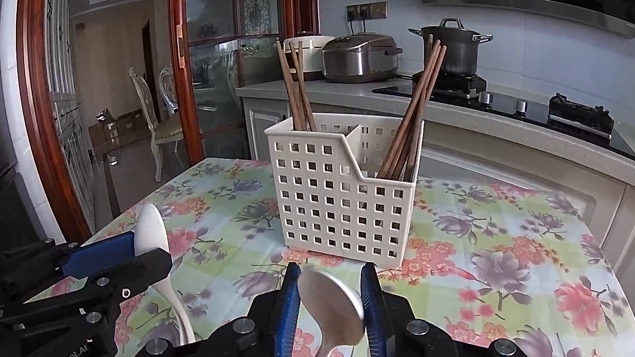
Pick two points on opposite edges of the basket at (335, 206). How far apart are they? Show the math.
True size ≈ 16.1 cm
Opposite edges: (328, 253), (346, 114)
Size in pixels = √((346 - 328)² + (253 - 114)²) = 140 px
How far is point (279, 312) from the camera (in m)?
0.092
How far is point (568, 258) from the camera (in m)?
0.291
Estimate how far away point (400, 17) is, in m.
1.154
